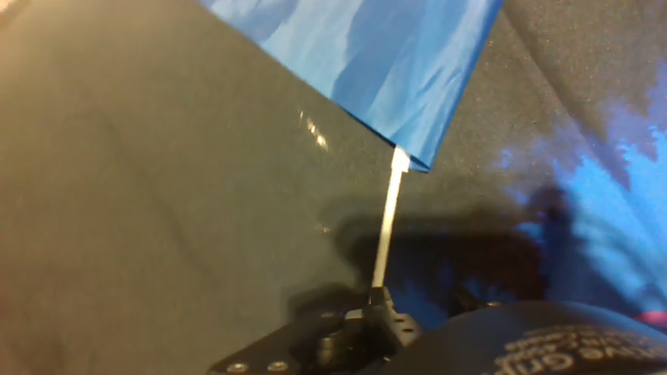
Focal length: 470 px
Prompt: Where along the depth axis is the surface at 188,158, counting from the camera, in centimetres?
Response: approx. 27.5 cm

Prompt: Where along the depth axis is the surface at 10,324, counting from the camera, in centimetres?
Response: approx. 27.5 cm

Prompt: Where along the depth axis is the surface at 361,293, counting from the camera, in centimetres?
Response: approx. 27.8 cm

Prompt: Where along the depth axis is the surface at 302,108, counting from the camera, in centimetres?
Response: approx. 27.6 cm

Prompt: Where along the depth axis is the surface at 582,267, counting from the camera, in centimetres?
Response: approx. 28.0 cm

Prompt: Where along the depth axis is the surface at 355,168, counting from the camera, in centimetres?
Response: approx. 27.7 cm

